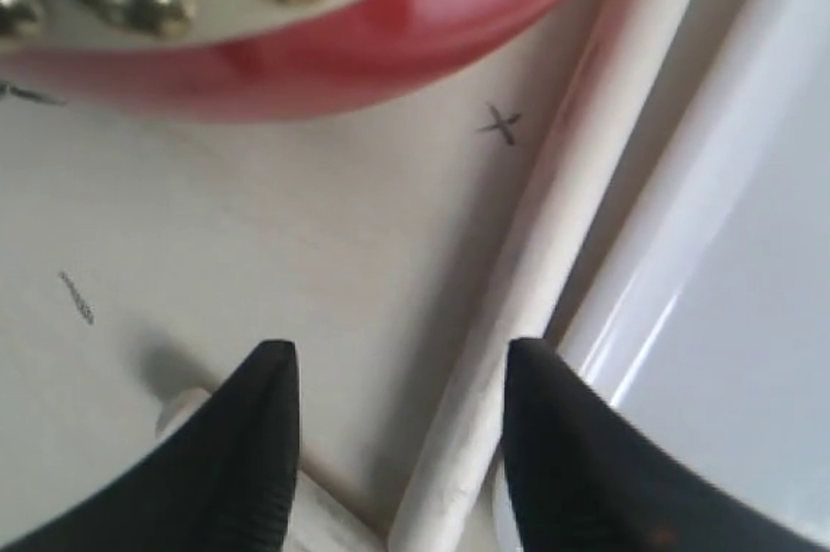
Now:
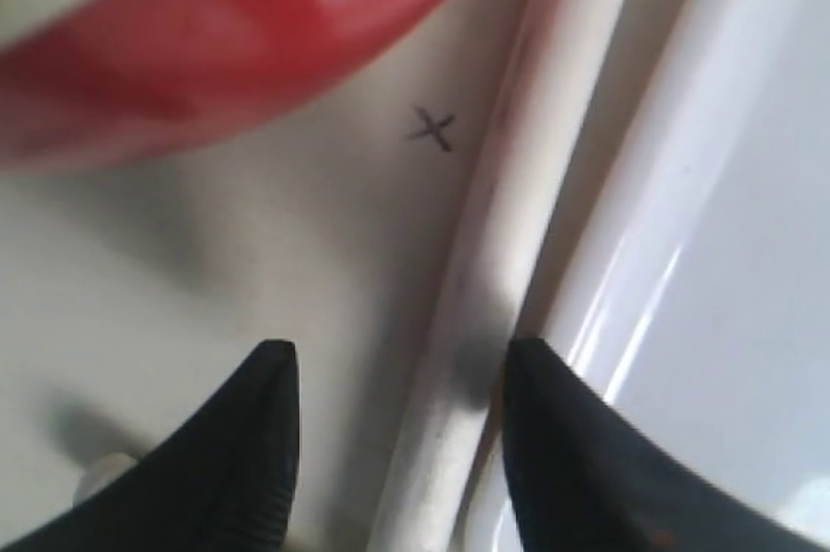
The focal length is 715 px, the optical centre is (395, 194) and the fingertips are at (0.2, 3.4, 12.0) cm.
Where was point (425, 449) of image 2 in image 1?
[469, 400]
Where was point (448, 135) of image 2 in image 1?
[514, 131]
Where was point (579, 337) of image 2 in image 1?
[605, 328]
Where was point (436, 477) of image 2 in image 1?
[477, 425]
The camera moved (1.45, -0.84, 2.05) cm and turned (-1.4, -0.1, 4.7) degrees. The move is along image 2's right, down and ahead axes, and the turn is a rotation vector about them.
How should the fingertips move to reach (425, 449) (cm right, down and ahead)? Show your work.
Same point in image 1: (469, 400)
Lens distortion: small
With the camera's turn undone = (469, 400) rotated by (1.4, 0.1, -4.7) degrees = (486, 375)
Parallax in y = 375 − 449 = -74 px
Pixels from centre = 375 − 194 = 181 px
Depth = (focal length × move down − pixels from centre × move ahead) ÷ parallax = (715 × (-0.84) − 181 × 2.05) ÷ (-74) = (-600.6 − 371.05) ÷ (-74) = -971.65 ÷ (-74) = 13.1 cm
Right of the camera = (x − centre x) × depth ÷ focal length = (425 − 395) × 13.1 ÷ 715 = 0.5 cm
Down from the camera = (y − centre y) × depth ÷ focal length = (449 − 194) × 13.1 ÷ 715 = 4.7 cm
Offset = (right, down, depth) − fingertips = (0.5, 4.7, 13.1) − (0.2, 3.4, 12.0) = (0.3, 1.3, 1.1) cm
Would closing now pinch that exact spot? maybe
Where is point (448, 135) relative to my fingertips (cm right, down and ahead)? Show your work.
Same point in image 1: (514, 131)
Lens distortion: small
With the camera's turn undone = (514, 131) rotated by (1.4, 0.1, -4.7) degrees = (509, 104)
Parallax in x = 509 − 448 = 61 px
Pixels from centre = 509 − 395 = 114 px
Depth = (focal length × move right − pixels from centre × move ahead) ÷ parallax = (715 × 1.45 − 114 × 2.05) ÷ 61 = (1036.75 − 233.7) ÷ 61 = 803.05 ÷ 61 = 13.2 cm
Right of the camera = (x − centre x) × depth ÷ focal length = (448 − 395) × 13.2 ÷ 715 = 1.0 cm
Down from the camera = (y − centre y) × depth ÷ focal length = (135 − 194) × 13.2 ÷ 715 = -1.1 cm
Offset = (right, down, depth) − fingertips = (1.0, -1.1, 13.2) − (0.2, 3.4, 12.0) = (0.8, -4.5, 1.2) cm
Would closing now pinch that exact spot? no
